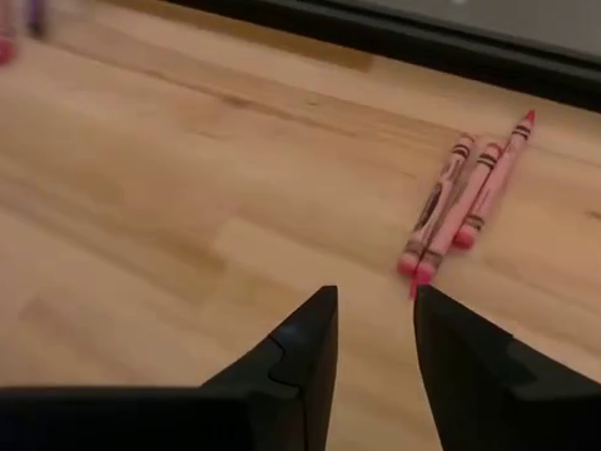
Input: Figure out whether the pale crayon near (430, 262) lies left or right of the hand.
Output: right
Input: Figure out whether the pink crayon near (427, 224) lies left or right of the hand.
Output: right
Input: How far is the pale crayon near (430, 262) beyond where the jaws currently end, along the gripper axis? Report lengths in centimeters. No need to be exact. Number only.
Output: 7
